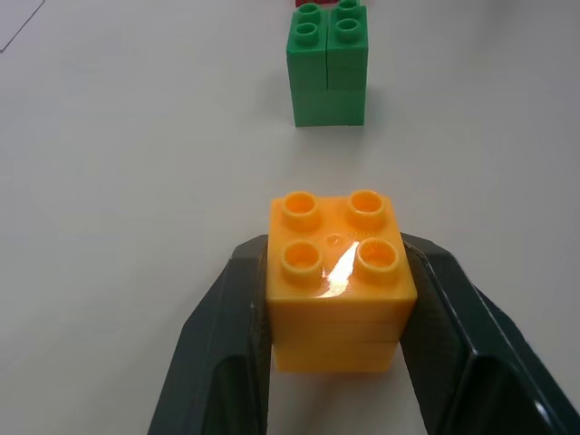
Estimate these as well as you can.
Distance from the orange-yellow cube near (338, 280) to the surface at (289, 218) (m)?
Around 0.019 m.
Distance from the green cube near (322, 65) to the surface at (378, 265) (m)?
Around 0.095 m.
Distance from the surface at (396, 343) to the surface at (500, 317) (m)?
Around 0.028 m.
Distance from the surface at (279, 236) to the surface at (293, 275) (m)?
Around 0.015 m.
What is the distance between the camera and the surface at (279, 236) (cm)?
Around 8.5 cm.
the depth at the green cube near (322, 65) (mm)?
Around 140 mm.
